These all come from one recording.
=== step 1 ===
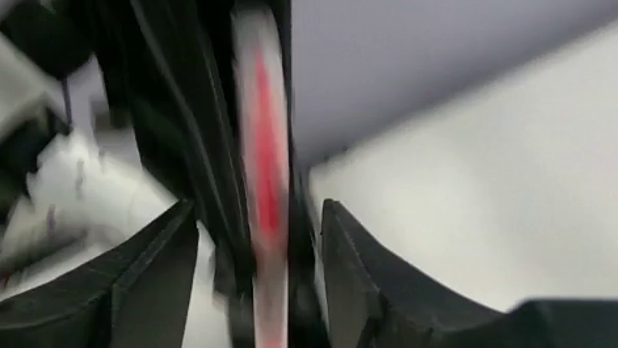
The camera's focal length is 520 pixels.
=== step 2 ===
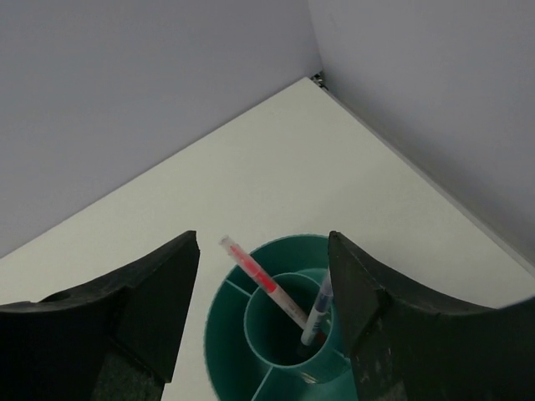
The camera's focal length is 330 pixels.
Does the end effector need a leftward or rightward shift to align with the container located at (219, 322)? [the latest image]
left
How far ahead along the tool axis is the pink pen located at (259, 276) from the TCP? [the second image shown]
0.023 m
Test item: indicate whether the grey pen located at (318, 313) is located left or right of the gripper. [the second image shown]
right
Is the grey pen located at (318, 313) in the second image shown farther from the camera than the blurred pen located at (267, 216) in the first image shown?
yes
